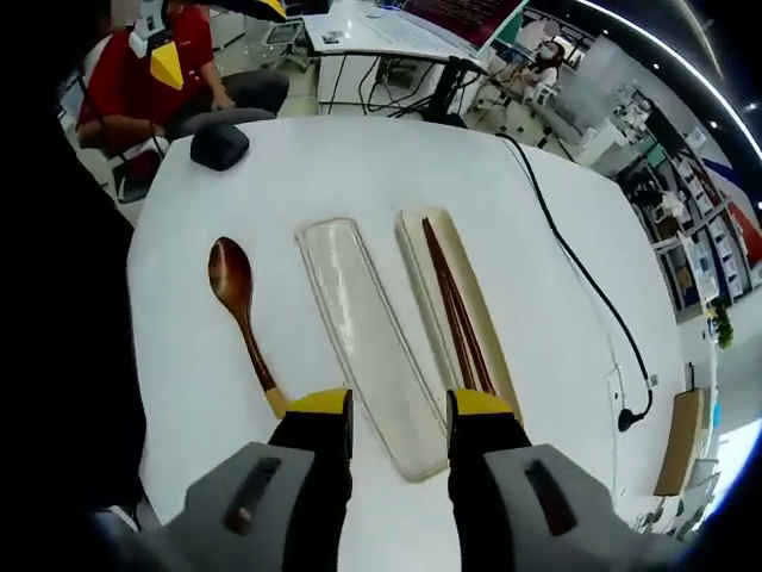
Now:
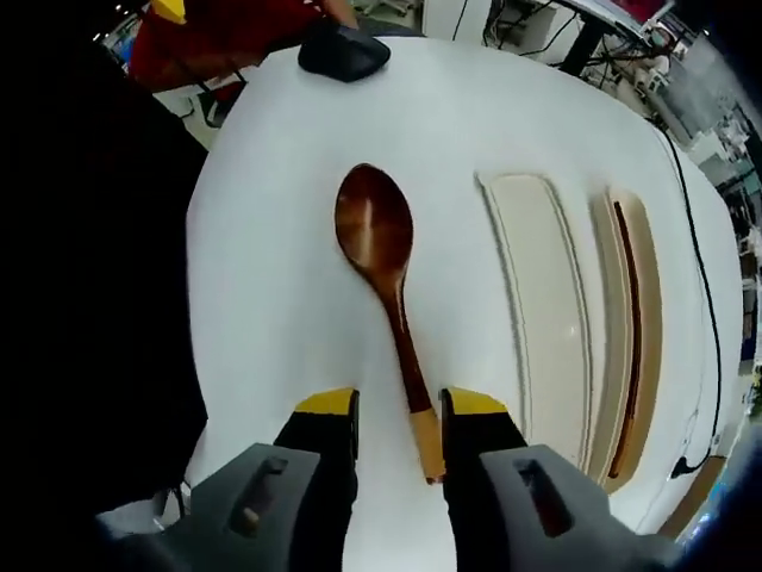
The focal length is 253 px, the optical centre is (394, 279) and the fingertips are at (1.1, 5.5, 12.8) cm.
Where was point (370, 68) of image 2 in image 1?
[236, 157]
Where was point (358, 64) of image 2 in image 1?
[227, 156]
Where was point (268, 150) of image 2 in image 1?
[170, 231]
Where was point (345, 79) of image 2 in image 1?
[219, 168]
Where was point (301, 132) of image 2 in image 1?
[190, 216]
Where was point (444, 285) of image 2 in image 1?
[275, 308]
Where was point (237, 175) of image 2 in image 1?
[152, 250]
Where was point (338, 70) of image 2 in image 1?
[214, 162]
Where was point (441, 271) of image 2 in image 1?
[275, 298]
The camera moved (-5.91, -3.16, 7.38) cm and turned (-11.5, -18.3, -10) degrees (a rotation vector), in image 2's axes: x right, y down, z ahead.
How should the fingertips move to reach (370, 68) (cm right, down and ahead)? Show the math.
In image 1: (236, 157)
Lens distortion: too large to triangulate
Depth ≈ 15.8 cm
Right of the camera ≈ -2.0 cm
Down from the camera ≈ -17.9 cm
From the fingertips = (right, down, depth) − fingertips = (-2.0, -17.9, 15.8) − (1.1, 5.5, 12.8) = (-3.1, -23.4, 3.0) cm
If I closed now, would that point be between the fingertips? no
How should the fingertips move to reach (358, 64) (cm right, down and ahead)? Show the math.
In image 1: (227, 156)
Lens distortion: too large to triangulate
Depth ≈ 15.3 cm
Right of the camera ≈ -3.0 cm
Down from the camera ≈ -18.0 cm
From the fingertips = (right, down, depth) − fingertips = (-3.0, -18.0, 15.3) − (1.1, 5.5, 12.8) = (-4.1, -23.5, 2.5) cm
If I closed now, would that point be between the fingertips? no
